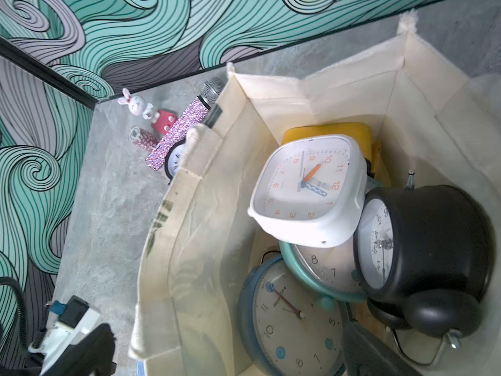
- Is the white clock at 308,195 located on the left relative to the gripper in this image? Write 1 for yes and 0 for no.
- 0
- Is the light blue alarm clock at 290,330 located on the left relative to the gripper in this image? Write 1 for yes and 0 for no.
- 0
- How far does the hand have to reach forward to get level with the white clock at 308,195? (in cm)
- 12.4 cm
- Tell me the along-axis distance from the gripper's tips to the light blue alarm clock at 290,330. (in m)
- 0.095 m
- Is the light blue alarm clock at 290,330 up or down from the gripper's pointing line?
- down
